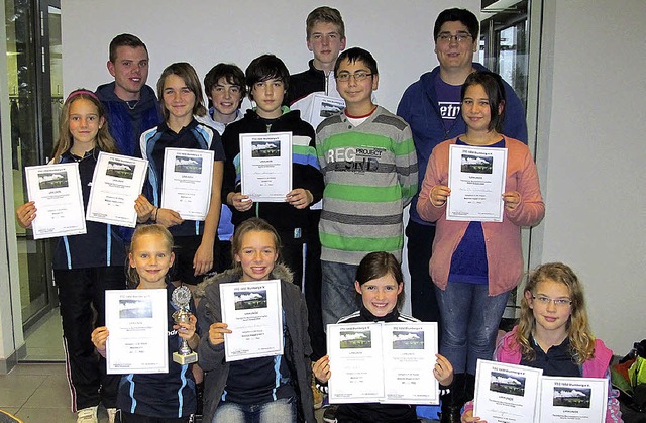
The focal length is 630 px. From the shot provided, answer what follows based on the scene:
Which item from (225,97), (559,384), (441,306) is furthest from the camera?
(225,97)

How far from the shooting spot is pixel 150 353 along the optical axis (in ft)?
9.25

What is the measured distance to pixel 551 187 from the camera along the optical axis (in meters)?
4.41

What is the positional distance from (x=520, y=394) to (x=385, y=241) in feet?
3.76

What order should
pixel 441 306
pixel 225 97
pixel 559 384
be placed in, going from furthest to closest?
pixel 225 97 → pixel 441 306 → pixel 559 384

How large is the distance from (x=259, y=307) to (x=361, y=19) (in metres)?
2.43

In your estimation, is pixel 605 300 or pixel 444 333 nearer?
pixel 444 333

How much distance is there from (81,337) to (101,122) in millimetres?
1192

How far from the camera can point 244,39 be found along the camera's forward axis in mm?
4406

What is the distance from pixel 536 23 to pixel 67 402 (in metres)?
4.09

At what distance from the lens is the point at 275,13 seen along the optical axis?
14.4ft

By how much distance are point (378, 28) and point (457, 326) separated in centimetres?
222

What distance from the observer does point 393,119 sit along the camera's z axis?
3.43m

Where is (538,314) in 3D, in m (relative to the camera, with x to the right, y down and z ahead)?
(0.92, 0.44, 2.71)

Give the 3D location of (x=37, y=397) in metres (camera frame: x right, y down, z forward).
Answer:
(-1.81, 1.18, 4.02)

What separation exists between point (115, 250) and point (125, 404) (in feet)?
2.93

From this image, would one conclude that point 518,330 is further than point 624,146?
No

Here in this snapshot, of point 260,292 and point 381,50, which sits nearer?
point 260,292

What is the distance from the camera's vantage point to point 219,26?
439 cm

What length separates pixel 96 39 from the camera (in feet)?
14.1

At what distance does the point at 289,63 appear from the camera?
445 cm

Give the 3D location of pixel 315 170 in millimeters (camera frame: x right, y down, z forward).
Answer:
(-42, -232, 3549)

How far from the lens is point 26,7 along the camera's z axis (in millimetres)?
4844
